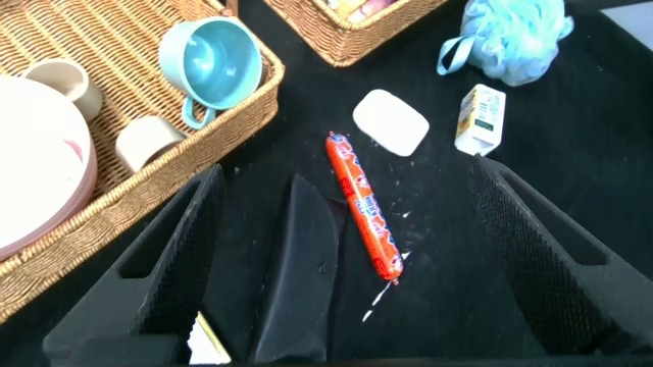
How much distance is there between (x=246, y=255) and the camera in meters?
0.321

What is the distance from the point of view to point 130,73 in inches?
14.40

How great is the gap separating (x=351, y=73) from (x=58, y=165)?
0.330 meters

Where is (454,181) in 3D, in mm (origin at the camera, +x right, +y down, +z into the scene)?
(162, 0, 397)

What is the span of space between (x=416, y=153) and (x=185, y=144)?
26.3cm

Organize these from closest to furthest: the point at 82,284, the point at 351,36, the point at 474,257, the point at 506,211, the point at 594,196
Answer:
the point at 506,211, the point at 82,284, the point at 474,257, the point at 351,36, the point at 594,196

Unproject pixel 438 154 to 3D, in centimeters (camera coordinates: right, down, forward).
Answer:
(14.6, -3.4, 40.8)

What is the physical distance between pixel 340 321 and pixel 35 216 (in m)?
0.271

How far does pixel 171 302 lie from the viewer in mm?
80

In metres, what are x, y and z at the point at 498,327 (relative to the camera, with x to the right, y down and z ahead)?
(0.184, 0.150, 0.337)

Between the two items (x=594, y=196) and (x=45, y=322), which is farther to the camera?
(x=594, y=196)

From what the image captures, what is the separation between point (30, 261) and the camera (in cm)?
23.9

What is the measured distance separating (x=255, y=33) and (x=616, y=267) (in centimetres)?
44.6

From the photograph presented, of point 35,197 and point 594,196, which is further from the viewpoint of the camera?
point 594,196

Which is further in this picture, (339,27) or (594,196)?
(594,196)

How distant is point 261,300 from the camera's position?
28.6 cm

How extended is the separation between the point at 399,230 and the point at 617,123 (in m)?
0.409

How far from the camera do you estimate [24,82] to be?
0.255 meters

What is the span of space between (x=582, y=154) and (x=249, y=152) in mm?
451

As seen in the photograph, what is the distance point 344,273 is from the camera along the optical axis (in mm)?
331

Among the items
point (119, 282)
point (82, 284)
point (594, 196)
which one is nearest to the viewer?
point (119, 282)

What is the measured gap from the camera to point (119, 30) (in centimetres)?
38.2

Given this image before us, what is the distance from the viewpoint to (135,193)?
0.278 metres
